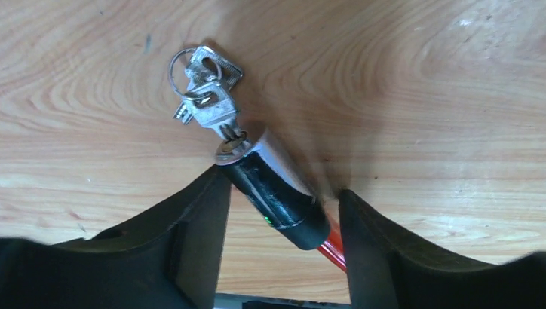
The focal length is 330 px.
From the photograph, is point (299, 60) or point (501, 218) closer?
point (299, 60)

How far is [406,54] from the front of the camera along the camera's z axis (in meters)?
0.101

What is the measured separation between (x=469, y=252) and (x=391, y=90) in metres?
0.101

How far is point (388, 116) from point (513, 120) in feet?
0.137

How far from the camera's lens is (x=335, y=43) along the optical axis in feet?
0.343

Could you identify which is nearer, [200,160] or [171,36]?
[171,36]

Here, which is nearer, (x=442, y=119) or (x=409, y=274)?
(x=409, y=274)

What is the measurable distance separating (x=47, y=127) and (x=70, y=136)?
0.039ft

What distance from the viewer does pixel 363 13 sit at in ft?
0.317

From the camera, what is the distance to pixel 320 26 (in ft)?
0.336

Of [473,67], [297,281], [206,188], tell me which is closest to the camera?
[473,67]

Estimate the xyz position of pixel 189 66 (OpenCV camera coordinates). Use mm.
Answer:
(-30, -32, 121)

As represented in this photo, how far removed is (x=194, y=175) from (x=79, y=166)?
69 mm

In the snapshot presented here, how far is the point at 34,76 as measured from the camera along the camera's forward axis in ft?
0.475

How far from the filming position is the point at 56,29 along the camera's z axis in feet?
0.413

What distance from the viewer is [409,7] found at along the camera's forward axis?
9.3 cm

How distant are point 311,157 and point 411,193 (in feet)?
0.154

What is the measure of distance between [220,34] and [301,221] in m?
0.080

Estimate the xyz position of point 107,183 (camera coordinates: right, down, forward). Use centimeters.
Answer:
(-9.2, 1.6, 18.6)

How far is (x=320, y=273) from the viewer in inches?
7.80

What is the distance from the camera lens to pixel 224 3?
10.5 cm

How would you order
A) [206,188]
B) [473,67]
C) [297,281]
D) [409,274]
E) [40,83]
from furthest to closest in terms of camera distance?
[297,281]
[40,83]
[206,188]
[473,67]
[409,274]

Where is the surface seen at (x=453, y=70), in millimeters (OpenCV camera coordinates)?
(58, -27, 101)
